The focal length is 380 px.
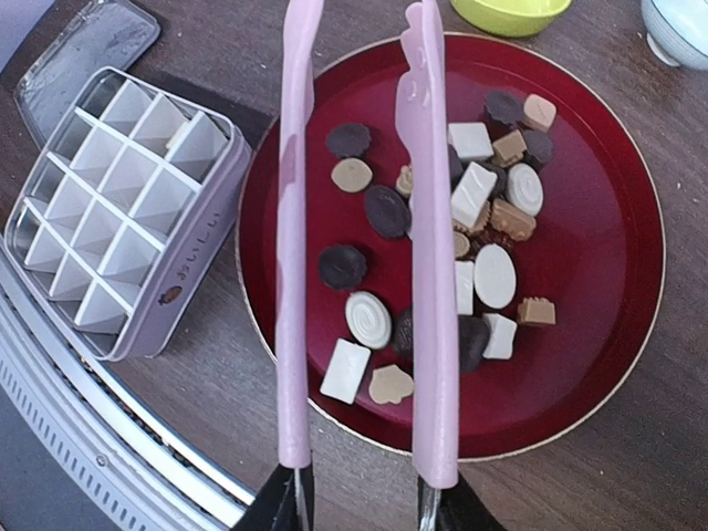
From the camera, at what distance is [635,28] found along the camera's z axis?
0.876 ft

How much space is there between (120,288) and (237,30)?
0.833 ft

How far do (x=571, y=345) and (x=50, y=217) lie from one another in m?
0.407

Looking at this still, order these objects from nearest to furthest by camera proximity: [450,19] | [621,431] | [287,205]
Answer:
[287,205], [621,431], [450,19]

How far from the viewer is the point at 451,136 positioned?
23.7 cm

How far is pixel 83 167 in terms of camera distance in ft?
0.790

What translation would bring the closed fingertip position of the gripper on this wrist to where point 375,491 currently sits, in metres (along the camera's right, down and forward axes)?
(0.009, 0.104, 0.134)

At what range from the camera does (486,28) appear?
258 millimetres

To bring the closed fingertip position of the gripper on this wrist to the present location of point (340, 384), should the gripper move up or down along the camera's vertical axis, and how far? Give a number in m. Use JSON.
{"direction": "down", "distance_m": 0.020}

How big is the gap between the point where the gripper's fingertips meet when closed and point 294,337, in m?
0.048

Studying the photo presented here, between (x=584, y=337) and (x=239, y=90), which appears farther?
(x=239, y=90)

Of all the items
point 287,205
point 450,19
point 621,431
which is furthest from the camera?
point 450,19

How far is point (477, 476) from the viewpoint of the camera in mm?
222

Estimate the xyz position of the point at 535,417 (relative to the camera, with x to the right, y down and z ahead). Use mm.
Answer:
(119, 105, 220)

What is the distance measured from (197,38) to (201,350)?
0.292 meters

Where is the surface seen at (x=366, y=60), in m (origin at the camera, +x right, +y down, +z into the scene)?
(0.005, -0.153, 0.256)

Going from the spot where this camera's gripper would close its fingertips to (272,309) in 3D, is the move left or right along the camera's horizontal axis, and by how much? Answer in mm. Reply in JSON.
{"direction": "left", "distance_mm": 59}

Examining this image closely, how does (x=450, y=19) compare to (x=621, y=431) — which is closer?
(x=621, y=431)

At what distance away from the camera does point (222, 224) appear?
251mm

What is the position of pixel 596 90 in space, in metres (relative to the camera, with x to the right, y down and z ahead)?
(0.207, -0.150, 0.259)

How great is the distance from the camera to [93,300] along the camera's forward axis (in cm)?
21.5

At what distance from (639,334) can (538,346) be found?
77mm

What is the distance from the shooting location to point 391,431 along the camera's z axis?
0.717 ft

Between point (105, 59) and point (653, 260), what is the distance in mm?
553

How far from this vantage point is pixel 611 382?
20.2cm

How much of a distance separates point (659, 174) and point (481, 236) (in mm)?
183

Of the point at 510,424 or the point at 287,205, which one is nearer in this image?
the point at 287,205
